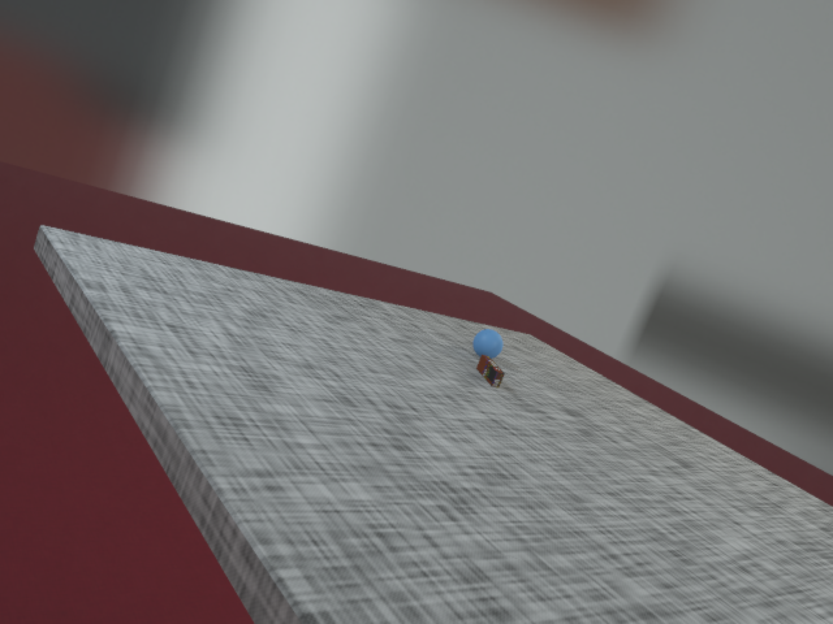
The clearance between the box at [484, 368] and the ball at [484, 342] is 2.2 inches.
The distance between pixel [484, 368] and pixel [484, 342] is 3.3 inches.
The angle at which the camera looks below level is 10 deg.
